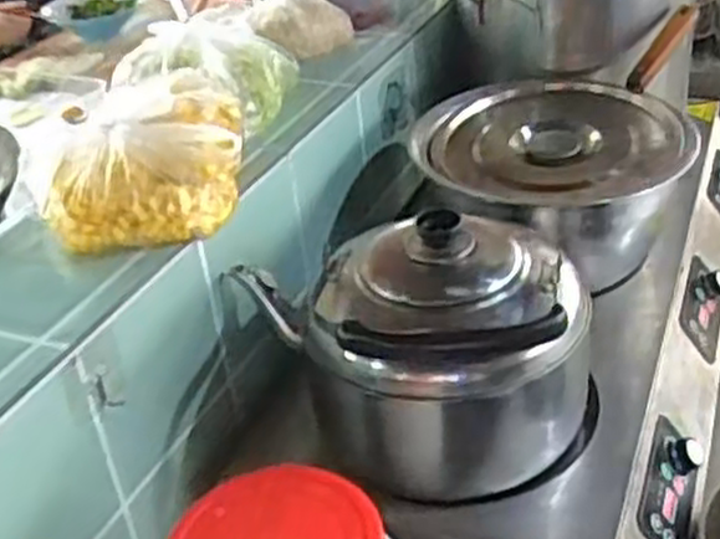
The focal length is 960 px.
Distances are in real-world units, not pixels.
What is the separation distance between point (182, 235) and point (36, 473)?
19.7cm

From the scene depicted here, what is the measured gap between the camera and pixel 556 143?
958 millimetres

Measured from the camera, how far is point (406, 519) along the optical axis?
2.475ft

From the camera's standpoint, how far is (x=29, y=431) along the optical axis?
0.66 m

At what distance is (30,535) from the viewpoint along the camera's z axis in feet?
2.25

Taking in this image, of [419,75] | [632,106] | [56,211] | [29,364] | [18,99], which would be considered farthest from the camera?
[18,99]

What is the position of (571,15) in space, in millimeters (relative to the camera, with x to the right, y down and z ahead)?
(237, -285, 1047)

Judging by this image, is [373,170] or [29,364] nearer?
[29,364]

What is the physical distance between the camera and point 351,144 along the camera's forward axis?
3.289 feet

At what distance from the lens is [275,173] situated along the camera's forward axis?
2.858 feet

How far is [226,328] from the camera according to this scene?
2.769ft

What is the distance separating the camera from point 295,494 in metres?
0.62

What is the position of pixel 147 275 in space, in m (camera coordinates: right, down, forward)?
(-0.159, 0.003, 0.742)

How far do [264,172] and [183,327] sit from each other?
15.9 cm

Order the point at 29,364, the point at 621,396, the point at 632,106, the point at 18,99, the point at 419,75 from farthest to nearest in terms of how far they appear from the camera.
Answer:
the point at 18,99
the point at 419,75
the point at 632,106
the point at 621,396
the point at 29,364

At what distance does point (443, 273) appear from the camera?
0.73m

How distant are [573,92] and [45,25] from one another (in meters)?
1.27

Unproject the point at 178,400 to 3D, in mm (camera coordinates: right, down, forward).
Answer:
(-148, 107, 815)

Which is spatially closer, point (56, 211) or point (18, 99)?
point (56, 211)

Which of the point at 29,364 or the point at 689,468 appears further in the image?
the point at 689,468

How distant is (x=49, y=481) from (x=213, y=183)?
249mm

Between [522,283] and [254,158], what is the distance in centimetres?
27.5

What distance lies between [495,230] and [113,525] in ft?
1.23
